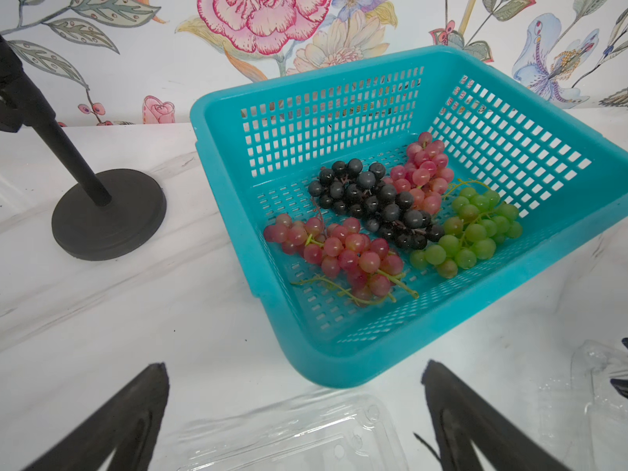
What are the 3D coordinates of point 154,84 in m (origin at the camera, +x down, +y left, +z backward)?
(-0.191, 0.216, -0.338)

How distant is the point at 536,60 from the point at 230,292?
0.55 metres

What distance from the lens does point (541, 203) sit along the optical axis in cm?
30.5

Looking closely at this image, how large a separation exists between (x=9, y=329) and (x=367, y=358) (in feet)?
0.99

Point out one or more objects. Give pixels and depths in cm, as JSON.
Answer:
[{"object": "grapes", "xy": [372, 211], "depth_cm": 28.1}, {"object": "basket", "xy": [335, 367], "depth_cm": 13.5}, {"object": "counter", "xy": [45, 326], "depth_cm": 21.9}]

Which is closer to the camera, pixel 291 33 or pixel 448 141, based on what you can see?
pixel 291 33

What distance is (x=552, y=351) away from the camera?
0.858 ft

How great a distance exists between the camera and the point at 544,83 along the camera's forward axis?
1.515 feet

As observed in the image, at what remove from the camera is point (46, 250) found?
254mm

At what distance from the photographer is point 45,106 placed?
184mm

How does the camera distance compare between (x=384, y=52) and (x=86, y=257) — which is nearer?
(x=86, y=257)

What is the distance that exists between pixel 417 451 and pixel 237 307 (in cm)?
17.9

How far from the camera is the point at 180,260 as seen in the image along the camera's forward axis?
0.27 metres

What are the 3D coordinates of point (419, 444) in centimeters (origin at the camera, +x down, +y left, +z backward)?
(15.0, -8.0, -21.1)

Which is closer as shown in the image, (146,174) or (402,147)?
(146,174)

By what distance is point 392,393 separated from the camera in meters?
0.23

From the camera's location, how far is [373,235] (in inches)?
11.59

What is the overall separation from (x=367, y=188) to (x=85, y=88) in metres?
0.39
